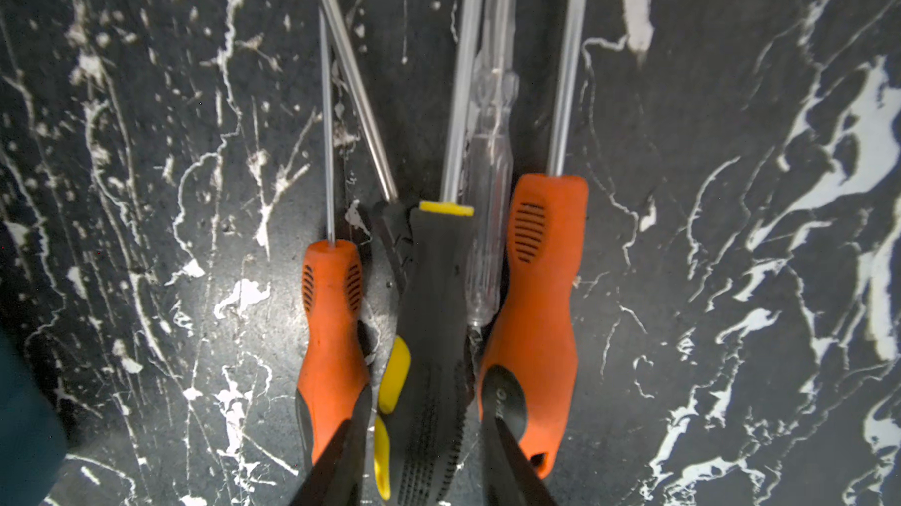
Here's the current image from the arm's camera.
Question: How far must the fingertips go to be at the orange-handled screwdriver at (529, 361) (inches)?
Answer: 1.4 in, roughly.

